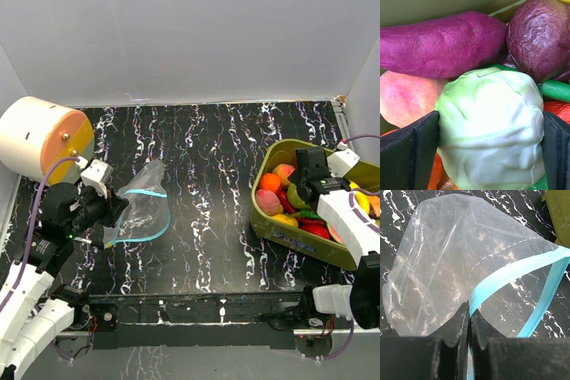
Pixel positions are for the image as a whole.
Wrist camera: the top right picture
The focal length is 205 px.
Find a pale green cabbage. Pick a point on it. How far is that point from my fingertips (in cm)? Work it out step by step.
Where the fingertips would meet: at (490, 115), depth ~ 14.9 cm
Pale green cabbage: at (490, 130), depth ~ 12.3 cm
Ahead = object depth - fingertip depth = 12.3 - 14.9 = -2.6 cm
Right of the fingertips ~ 0.1 cm
Down from the fingertips ~ 0.5 cm
Distance = sqrt(ahead**2 + right**2 + down**2) = sqrt((-2.6)**2 + 0.1**2 + 0.5**2) = 2.6 cm
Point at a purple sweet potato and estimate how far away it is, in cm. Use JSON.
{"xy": [431, 38], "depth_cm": 14.5}
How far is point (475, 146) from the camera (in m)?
0.123
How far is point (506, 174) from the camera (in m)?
0.125
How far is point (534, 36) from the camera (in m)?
0.144
